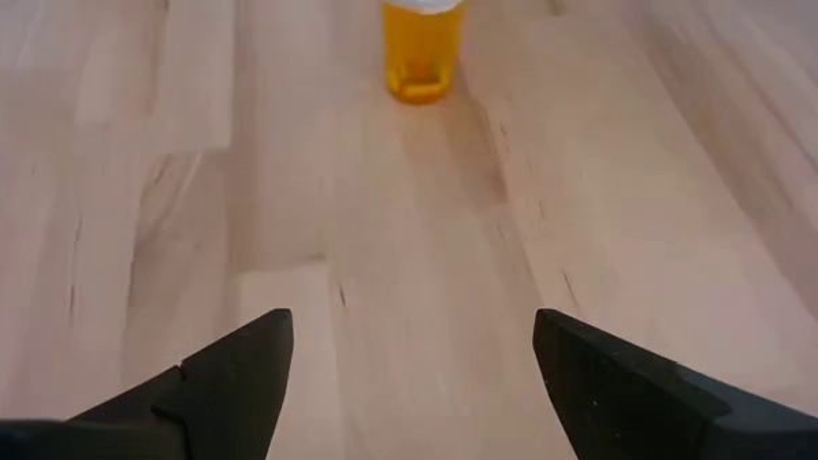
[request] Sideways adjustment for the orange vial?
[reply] right by 10 millimetres
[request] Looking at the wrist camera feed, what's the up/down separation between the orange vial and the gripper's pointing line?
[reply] up by 82 millimetres
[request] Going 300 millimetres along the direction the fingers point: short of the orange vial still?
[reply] no
